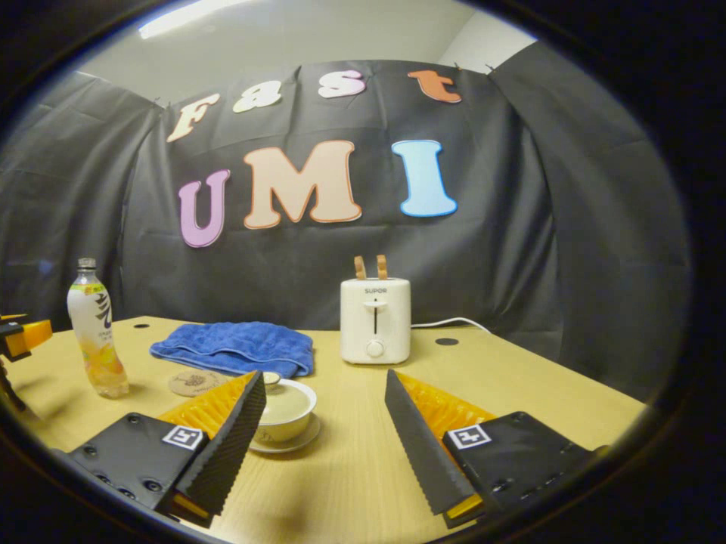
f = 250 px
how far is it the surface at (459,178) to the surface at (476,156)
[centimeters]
13.3 centimeters
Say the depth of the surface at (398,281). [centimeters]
42.5 centimeters
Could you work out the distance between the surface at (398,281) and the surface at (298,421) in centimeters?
31.2 centimeters
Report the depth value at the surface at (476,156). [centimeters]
68.7 centimeters
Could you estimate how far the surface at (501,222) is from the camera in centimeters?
67.2 centimeters
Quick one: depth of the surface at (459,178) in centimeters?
69.3 centimeters
